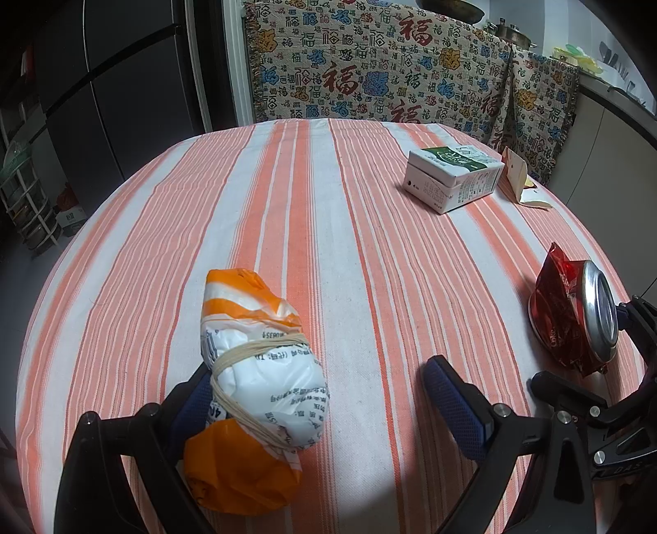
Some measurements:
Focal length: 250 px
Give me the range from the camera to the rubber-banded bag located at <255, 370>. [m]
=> About 0.078m.
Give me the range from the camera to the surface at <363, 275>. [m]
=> About 0.143m.
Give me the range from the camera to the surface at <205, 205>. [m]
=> About 0.187m.
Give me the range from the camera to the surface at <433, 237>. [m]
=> About 0.166m.
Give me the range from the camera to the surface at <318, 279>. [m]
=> About 0.141m.
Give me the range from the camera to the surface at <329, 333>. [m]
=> About 0.120m.
